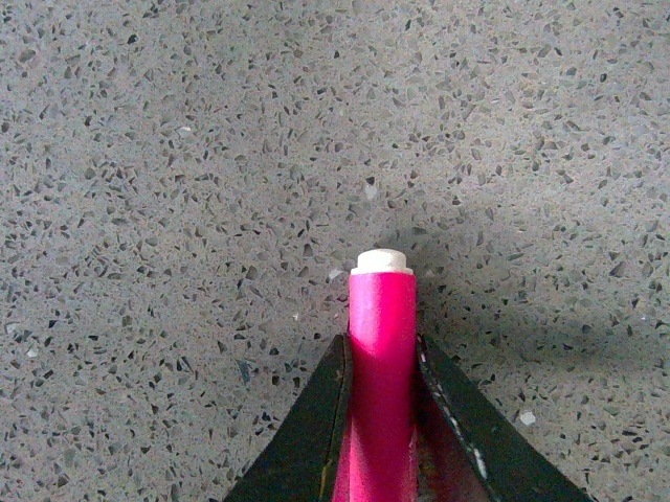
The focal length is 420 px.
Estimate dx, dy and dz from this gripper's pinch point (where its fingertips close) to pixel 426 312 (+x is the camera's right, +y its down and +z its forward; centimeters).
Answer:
(1.5, -0.9, 0.2)

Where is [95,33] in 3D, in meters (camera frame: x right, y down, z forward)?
(-0.068, -0.063, 0.117)

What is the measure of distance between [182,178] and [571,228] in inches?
3.97

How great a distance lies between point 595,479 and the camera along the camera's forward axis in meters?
0.096

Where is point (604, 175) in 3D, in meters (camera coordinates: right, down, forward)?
(0.069, -0.021, 0.106)

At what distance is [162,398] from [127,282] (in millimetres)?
31

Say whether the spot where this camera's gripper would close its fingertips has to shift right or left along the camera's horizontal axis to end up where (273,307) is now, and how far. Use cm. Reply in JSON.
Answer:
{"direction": "left", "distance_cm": 2.3}

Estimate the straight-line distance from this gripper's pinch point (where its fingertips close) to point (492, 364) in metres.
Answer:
0.030

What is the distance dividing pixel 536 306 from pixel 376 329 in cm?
4.3

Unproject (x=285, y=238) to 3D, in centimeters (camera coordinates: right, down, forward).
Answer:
(-1.3, -0.4, 10.7)

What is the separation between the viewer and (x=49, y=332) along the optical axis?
10.6 cm

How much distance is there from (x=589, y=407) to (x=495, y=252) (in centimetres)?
4.3

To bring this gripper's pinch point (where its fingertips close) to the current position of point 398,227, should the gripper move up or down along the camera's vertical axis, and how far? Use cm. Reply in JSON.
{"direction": "up", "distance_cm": 3.0}

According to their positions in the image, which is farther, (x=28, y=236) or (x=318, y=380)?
(x=28, y=236)

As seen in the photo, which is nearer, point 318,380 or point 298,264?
point 318,380

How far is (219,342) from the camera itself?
0.104 m

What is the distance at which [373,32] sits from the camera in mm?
114

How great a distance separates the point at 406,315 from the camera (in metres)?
0.090

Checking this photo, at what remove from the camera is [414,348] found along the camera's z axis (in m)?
0.090

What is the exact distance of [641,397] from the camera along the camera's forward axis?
0.098m

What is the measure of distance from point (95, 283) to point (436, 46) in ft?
0.361

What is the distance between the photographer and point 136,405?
10.2 cm

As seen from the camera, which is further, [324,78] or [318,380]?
[324,78]

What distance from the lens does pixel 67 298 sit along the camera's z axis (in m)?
0.107
